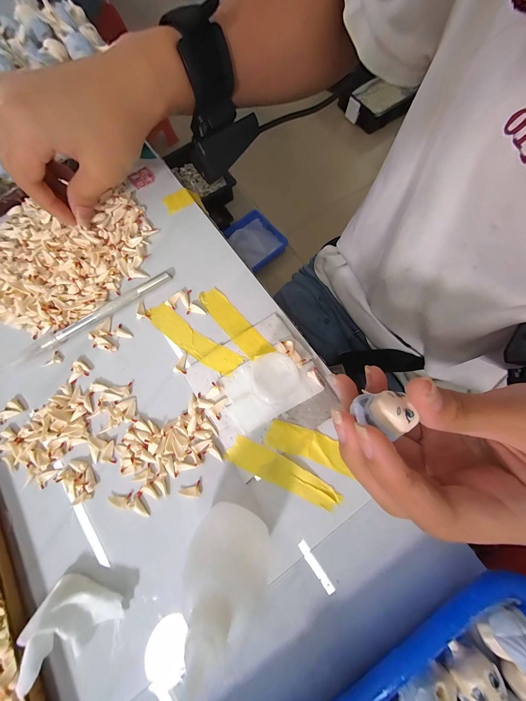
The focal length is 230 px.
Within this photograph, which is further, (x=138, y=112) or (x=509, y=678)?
(x=138, y=112)

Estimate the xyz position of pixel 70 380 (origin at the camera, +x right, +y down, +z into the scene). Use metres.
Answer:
(-0.155, 0.024, 0.183)

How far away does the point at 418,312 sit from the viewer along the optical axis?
0.231 m

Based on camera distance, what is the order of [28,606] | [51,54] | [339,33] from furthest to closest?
[51,54] → [339,33] → [28,606]

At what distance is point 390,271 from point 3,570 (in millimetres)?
372

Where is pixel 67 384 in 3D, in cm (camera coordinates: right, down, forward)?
(-15.6, 2.7, 18.2)

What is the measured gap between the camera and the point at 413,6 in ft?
0.483

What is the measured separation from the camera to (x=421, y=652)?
0.377ft

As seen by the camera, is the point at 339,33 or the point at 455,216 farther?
the point at 339,33

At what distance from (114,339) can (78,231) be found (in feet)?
0.364

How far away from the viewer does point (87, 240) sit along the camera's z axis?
20.8cm

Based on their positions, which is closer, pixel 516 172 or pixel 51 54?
pixel 516 172

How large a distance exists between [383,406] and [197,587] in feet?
0.368

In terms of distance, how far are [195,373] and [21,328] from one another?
0.520 feet

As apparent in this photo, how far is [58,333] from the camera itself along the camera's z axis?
18.7 cm

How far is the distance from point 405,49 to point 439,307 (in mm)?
194

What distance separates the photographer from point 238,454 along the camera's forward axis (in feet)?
0.540

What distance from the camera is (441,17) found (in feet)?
0.500

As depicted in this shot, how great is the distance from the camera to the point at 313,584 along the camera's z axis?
0.484ft

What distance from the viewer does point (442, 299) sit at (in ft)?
0.681

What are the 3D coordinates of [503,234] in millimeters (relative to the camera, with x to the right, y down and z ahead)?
(161, -78, 153)

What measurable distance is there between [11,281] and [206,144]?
8.15 inches

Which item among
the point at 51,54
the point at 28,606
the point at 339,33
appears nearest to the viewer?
the point at 28,606
